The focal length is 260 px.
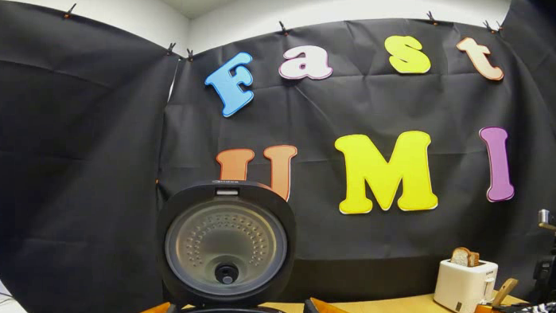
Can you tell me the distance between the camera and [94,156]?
76.5cm

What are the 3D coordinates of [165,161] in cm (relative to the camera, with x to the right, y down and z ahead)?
(-47.9, 1.1, 101.0)

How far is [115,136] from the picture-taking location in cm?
86.0

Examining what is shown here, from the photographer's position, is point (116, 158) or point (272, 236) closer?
point (272, 236)

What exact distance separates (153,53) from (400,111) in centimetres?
115.0

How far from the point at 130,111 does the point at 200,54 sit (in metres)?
0.545

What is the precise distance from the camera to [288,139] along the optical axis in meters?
0.929

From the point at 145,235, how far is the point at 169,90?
0.808 m

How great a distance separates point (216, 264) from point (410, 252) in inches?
24.78

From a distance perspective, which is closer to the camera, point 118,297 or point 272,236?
point 272,236

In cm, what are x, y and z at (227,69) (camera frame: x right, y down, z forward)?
(-22.0, -47.5, 112.1)

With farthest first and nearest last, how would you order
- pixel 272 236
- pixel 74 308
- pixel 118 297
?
1. pixel 118 297
2. pixel 74 308
3. pixel 272 236

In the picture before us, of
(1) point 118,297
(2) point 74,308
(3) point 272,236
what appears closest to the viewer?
(3) point 272,236

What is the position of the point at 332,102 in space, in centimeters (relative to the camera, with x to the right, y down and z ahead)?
(20.2, -23.1, 90.5)

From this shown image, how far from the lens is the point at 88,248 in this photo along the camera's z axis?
25.84 inches

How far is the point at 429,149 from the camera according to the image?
73.3cm

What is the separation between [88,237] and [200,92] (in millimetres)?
878

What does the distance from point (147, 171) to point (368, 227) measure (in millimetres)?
896

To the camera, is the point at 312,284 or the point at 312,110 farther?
the point at 312,110

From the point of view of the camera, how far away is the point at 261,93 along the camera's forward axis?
3.382 feet

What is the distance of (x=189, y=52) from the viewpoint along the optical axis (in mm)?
1267

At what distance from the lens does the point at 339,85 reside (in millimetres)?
913

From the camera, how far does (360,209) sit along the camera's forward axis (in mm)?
765
